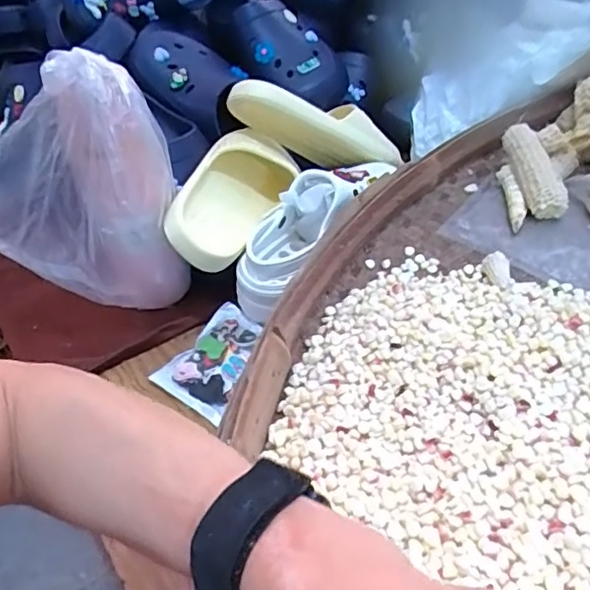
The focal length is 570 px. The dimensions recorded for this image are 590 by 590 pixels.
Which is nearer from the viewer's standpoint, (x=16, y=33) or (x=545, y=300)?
(x=545, y=300)

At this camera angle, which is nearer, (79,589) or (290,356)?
(290,356)

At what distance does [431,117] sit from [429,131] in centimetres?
1.7

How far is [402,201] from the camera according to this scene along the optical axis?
23.91 inches

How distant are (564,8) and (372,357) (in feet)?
1.617

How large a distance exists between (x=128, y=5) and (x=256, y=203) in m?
0.359

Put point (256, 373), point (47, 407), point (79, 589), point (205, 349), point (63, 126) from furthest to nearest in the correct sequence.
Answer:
point (79, 589)
point (205, 349)
point (63, 126)
point (256, 373)
point (47, 407)

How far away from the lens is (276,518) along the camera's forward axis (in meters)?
0.213

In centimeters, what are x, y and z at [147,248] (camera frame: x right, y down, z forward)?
(-14.1, -4.4, 54.3)

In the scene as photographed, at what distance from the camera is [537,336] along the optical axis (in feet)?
1.599

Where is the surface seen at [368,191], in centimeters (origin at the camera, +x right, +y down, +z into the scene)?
(7.5, -10.4, 57.4)

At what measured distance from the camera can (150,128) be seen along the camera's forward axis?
1.607ft

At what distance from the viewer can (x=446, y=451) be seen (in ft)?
1.379

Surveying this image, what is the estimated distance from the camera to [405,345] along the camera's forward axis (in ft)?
1.588

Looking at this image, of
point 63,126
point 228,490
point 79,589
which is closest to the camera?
point 228,490

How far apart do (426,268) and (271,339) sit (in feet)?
0.662

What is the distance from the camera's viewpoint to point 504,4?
0.688m

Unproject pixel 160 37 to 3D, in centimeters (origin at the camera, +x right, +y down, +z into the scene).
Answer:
(-17.3, -33.2, 73.3)

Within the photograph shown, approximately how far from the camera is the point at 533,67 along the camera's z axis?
2.162ft

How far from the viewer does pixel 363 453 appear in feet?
1.409

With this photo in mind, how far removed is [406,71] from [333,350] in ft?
1.689

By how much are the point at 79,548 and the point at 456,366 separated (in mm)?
891

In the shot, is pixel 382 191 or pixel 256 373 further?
pixel 382 191
